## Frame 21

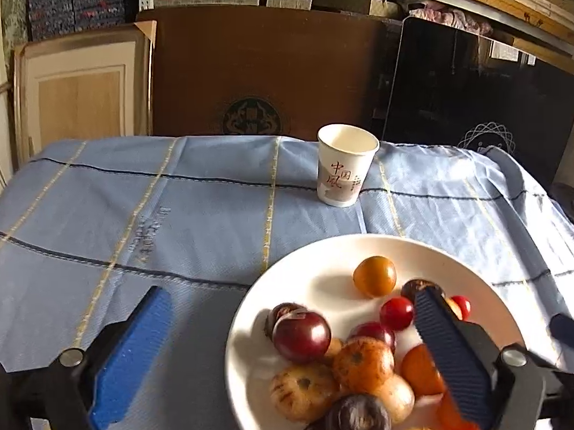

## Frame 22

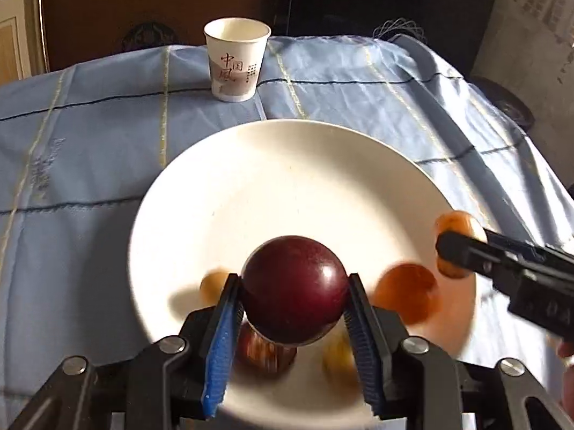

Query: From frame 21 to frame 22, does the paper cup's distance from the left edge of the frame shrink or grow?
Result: shrink
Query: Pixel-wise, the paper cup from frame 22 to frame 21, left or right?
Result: right
